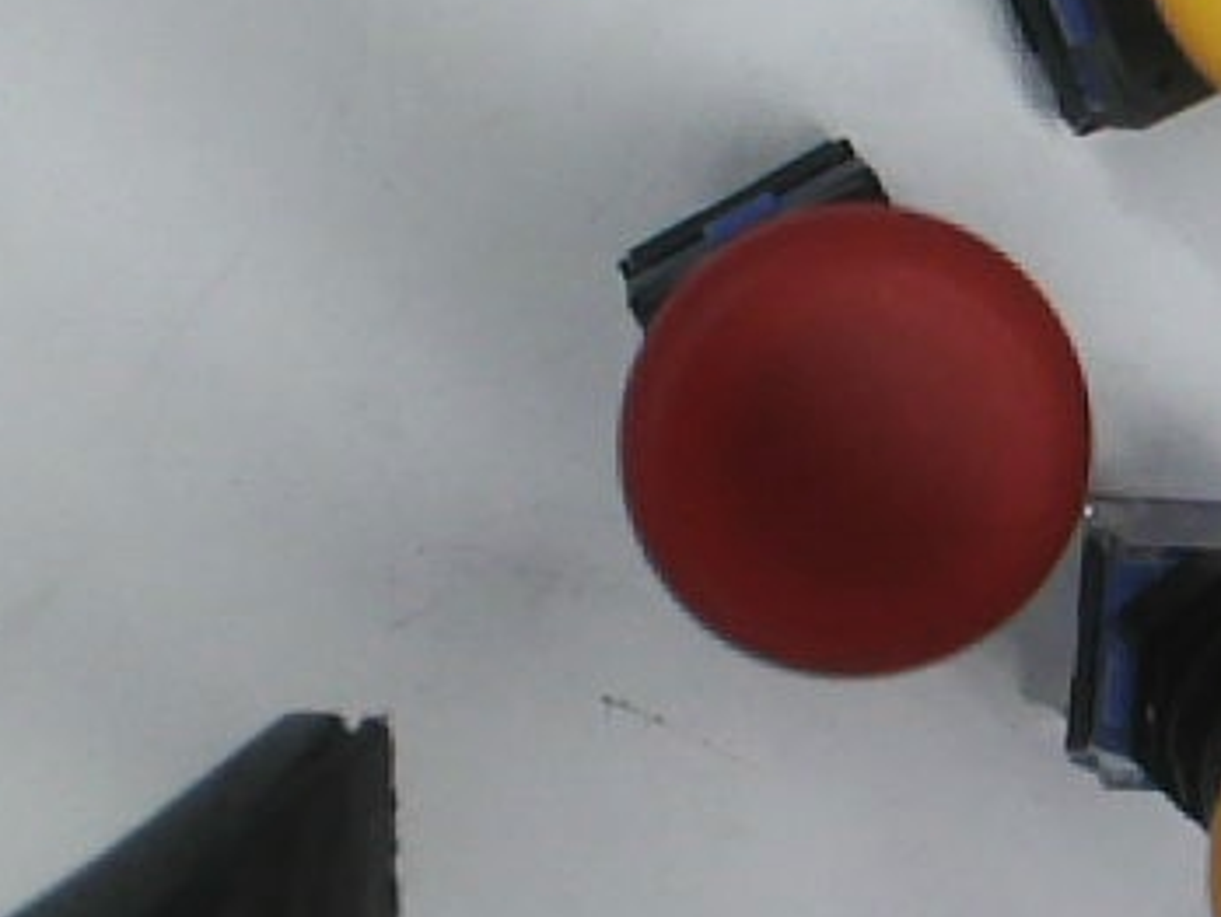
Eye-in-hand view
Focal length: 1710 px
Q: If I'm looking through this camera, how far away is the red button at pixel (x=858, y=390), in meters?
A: 0.136
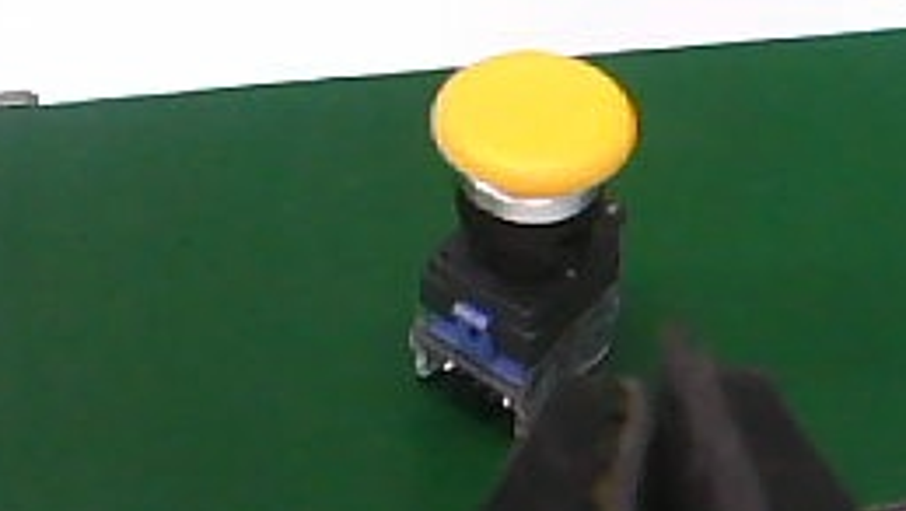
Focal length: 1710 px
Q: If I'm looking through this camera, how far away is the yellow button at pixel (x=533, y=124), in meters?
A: 0.319
